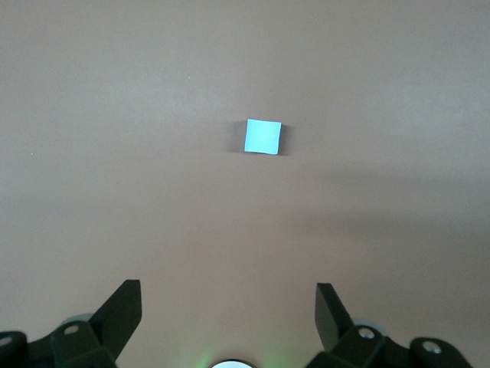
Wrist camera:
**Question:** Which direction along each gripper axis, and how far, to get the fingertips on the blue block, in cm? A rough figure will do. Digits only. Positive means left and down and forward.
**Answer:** (-4, -12, 39)

